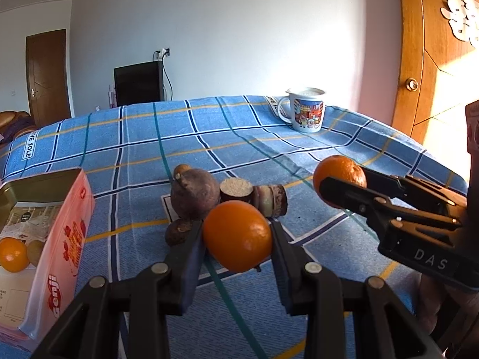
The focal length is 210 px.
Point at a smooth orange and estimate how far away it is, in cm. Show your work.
Pixel: (235, 231)
Endpoints: (214, 207), (260, 262)
Apparent size = √((260 - 214)² + (262 - 207)²) = 72 px
Actual size ≈ 3.7 cm
Depth = focal length × actual size / apparent size = 210 × 3.7 / 72 = 10.8 cm
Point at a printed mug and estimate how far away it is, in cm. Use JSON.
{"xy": [307, 105], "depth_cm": 44.3}
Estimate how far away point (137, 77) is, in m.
1.563
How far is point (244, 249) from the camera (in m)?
0.097
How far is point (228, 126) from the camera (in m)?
0.461
